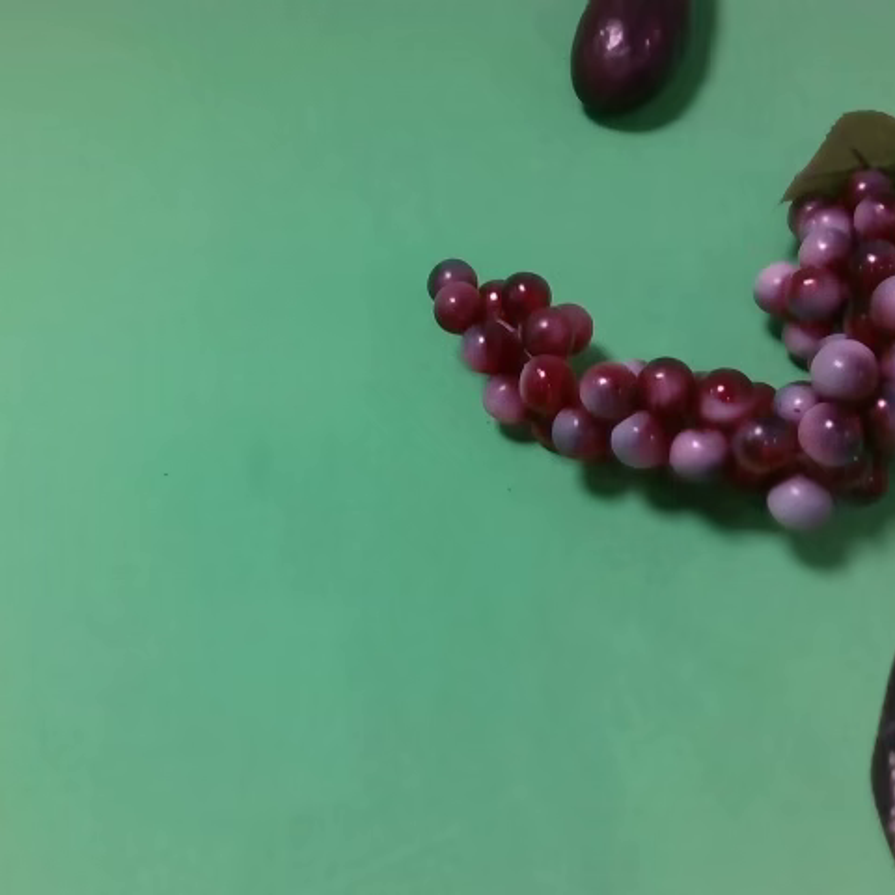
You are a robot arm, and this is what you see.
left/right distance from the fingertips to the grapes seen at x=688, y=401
9.3 cm right

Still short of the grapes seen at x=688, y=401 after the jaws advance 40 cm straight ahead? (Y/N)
N

